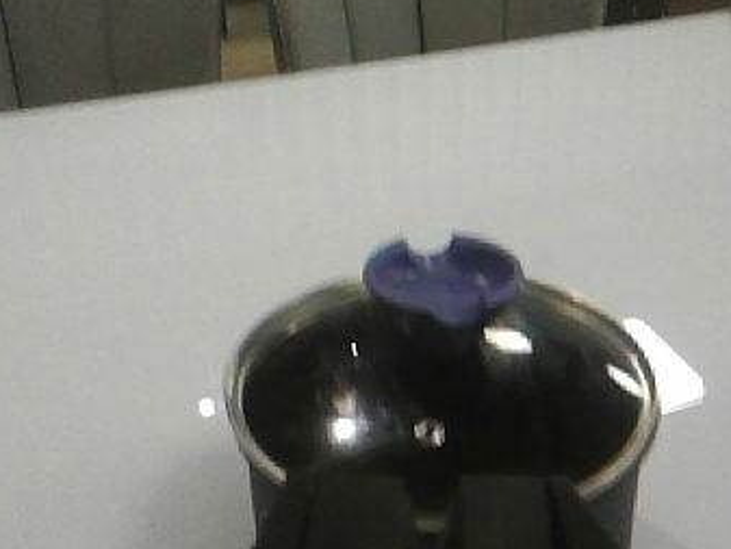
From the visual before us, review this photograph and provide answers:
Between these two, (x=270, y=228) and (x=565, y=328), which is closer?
(x=565, y=328)

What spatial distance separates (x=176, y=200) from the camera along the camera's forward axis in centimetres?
77.1

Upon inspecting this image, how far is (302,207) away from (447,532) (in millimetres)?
658

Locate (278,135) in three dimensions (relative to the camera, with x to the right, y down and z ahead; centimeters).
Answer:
(-7.0, -11.2, 87.0)

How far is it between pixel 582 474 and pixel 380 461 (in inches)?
2.82

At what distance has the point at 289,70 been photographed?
1322 millimetres

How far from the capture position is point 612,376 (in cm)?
41.5

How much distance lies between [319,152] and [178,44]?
1.742 ft

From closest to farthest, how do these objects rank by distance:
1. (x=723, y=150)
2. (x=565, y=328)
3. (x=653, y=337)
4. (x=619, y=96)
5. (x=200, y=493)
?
(x=565, y=328)
(x=200, y=493)
(x=653, y=337)
(x=723, y=150)
(x=619, y=96)

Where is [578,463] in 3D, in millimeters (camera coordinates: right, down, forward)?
(76, 67, 375)

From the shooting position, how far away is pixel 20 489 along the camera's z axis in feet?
1.670

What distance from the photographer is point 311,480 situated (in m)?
0.109

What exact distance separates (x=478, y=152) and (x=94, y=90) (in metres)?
0.681

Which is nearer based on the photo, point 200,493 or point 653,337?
point 200,493

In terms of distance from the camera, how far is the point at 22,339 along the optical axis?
24.42 inches

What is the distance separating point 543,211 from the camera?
0.742m

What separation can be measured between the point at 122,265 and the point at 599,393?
0.382m

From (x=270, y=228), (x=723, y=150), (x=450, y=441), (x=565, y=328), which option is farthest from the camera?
(x=723, y=150)

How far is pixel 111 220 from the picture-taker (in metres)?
0.748

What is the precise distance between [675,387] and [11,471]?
33.7cm

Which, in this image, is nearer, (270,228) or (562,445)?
(562,445)

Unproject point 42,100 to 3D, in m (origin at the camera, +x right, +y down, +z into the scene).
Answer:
(-0.398, -0.214, 1.353)

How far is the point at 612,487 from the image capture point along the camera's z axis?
37.1 centimetres
